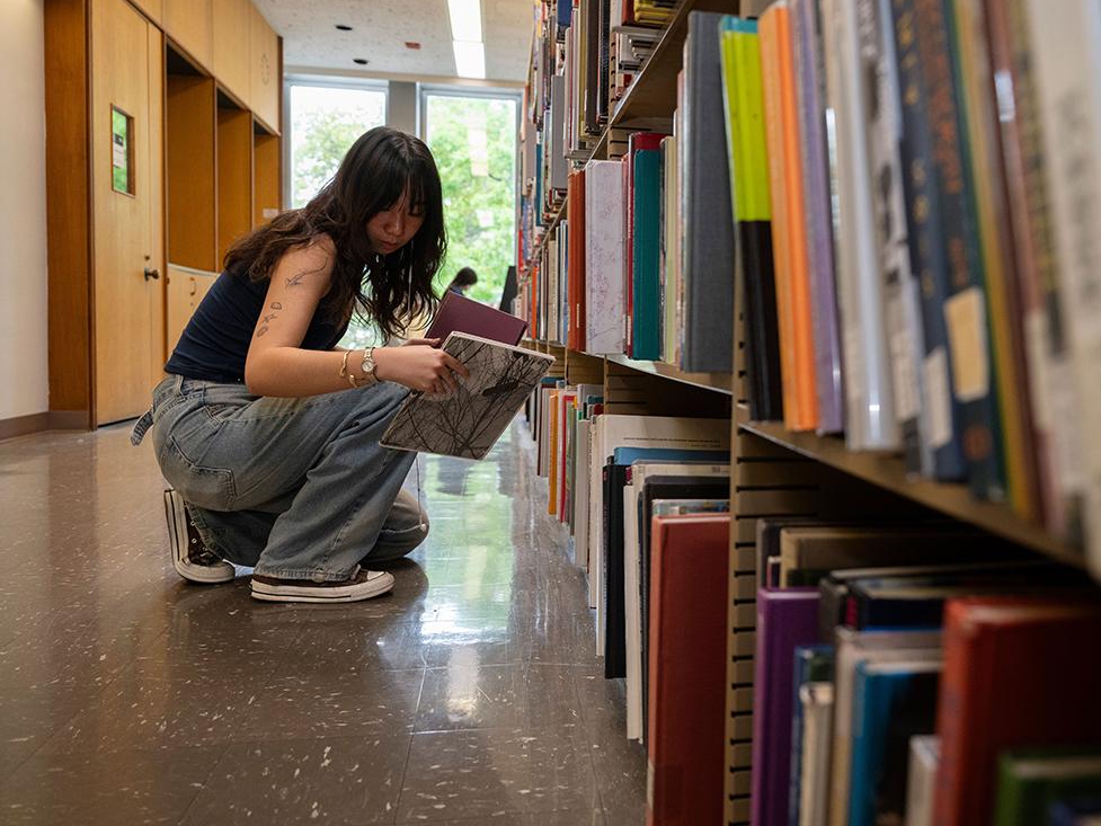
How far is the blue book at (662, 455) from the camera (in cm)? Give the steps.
Endpoints: (609, 457), (729, 457)
Actual size ≈ 15.4 cm
Apparent size = 729 - 609 = 120 px
Focal length ≈ 890 px
Distance from the camera = focal length * actual size / apparent size = 890 * 15.4 / 120 = 114.2 cm
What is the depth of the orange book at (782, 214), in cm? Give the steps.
Endpoints: (774, 5), (801, 431)
Actual size ≈ 27.9 cm
Apparent size = sqrt((801 - 774)^2 + (431 - 5)^2) = 427 px
Distance from the camera = focal length * actual size / apparent size = 890 * 27.9 / 427 = 58.2 cm
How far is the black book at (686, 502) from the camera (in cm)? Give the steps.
Endpoints: (644, 476), (643, 740)
Actual size ≈ 28.5 cm
Apparent size = sqrt((644 - 643)^2 + (740 - 476)^2) = 264 px
Distance from the camera = focal length * actual size / apparent size = 890 * 28.5 / 264 = 96.1 cm
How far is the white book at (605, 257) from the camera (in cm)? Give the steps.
Endpoints: (604, 161), (604, 356)
Actual size ≈ 28.9 cm
Apparent size = 356 - 161 = 195 px
Distance from the camera = focal length * actual size / apparent size = 890 * 28.9 / 195 = 131.9 cm
